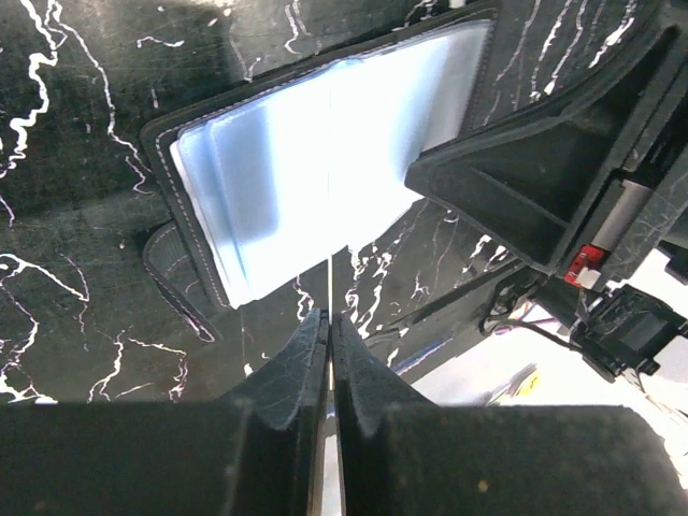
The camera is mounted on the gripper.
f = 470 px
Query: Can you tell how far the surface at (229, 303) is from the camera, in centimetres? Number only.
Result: 21.8
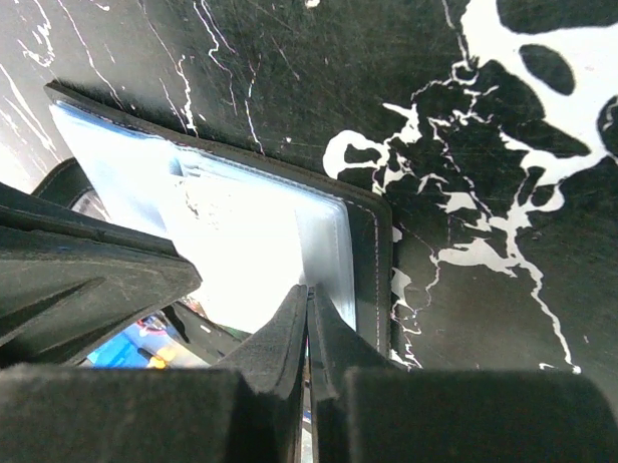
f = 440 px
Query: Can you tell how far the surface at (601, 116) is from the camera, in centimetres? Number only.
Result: 6.6
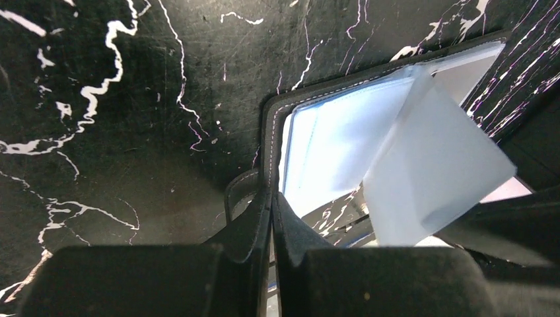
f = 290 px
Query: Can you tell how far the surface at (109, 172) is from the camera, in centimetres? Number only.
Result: 9.5
